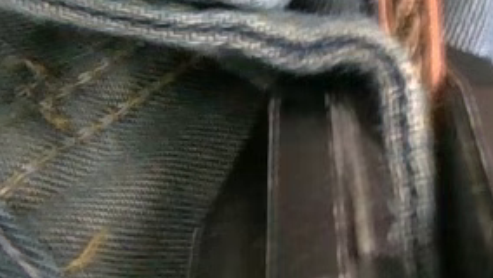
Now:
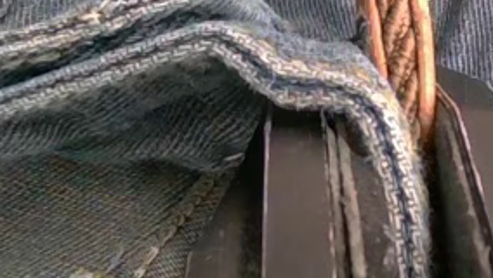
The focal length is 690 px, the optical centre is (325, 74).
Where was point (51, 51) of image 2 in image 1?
moved
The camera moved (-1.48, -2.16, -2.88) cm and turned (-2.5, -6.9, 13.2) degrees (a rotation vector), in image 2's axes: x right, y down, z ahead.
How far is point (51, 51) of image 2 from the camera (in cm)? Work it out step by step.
Same point in image 1: it moved, so can't triangulate
Estimated depth: about 7.8 cm
